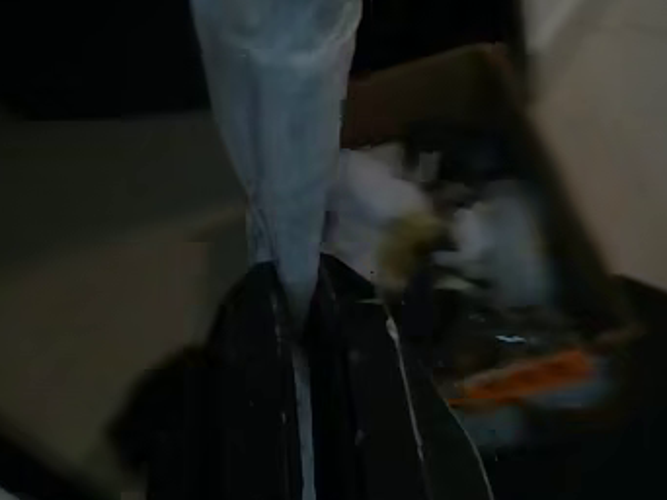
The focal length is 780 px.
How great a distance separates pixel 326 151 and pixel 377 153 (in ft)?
2.705

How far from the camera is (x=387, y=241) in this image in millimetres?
792

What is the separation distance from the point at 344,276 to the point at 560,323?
2.299 ft

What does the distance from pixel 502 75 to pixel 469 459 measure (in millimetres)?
818

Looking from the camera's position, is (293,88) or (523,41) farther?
(523,41)

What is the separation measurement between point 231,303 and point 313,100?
2.5 centimetres

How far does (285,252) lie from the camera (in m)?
0.090

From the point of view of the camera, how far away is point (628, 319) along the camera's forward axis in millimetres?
658

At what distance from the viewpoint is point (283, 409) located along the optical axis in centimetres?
7.4

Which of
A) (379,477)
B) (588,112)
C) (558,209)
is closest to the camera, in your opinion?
(379,477)

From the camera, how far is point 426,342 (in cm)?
72.4

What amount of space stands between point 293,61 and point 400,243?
71.1 cm

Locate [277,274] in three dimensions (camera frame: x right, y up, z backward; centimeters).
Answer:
(-0.7, -0.3, -9.4)

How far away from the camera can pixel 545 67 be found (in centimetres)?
98.8

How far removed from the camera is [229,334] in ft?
0.264

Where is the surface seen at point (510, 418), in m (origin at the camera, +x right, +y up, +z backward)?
(0.153, -0.148, -0.715)

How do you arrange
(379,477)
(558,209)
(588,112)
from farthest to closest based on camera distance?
(588,112) > (558,209) > (379,477)

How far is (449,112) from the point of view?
92.0cm

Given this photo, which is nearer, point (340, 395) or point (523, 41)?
point (340, 395)

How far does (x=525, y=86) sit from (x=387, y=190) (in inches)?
10.92

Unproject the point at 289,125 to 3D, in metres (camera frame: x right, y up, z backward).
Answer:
(-0.005, 0.013, -0.082)

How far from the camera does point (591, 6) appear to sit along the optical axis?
1036 millimetres
